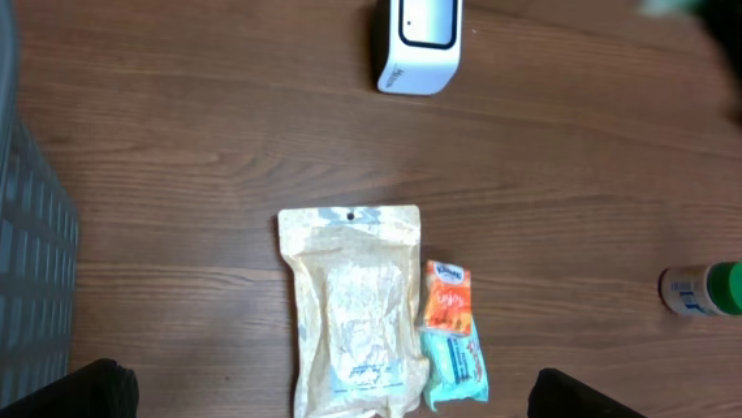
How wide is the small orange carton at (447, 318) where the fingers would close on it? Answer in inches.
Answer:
1.8 in
